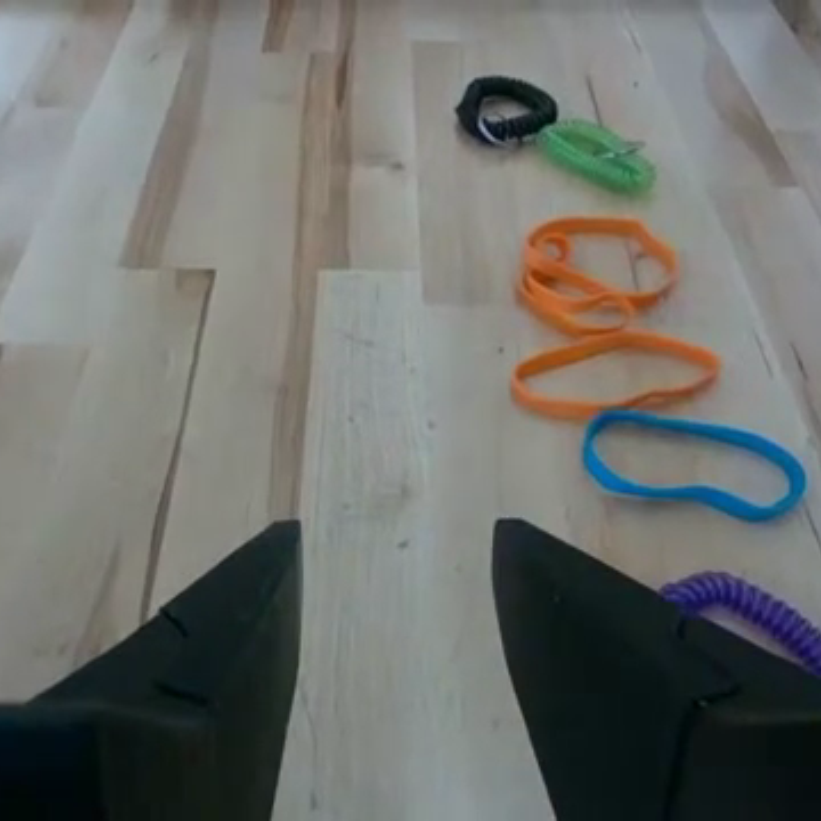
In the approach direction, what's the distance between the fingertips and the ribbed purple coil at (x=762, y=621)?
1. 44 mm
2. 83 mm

2

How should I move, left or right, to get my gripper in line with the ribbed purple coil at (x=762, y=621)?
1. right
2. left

1

